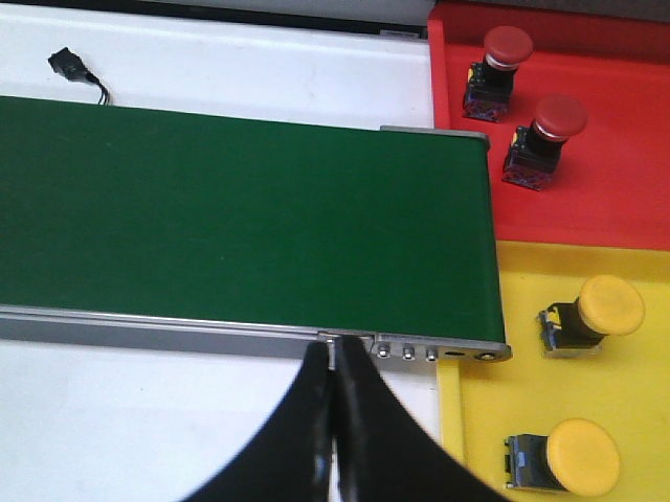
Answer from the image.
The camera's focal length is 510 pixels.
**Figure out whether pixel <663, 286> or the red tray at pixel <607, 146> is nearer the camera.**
Pixel <663, 286>

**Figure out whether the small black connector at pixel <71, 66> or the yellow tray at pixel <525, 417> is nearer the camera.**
The yellow tray

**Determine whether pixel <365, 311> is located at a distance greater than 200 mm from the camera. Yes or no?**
Yes

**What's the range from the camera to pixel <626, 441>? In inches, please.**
13.5 in

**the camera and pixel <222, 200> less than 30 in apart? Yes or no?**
Yes

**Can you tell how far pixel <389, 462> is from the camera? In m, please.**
0.068 m

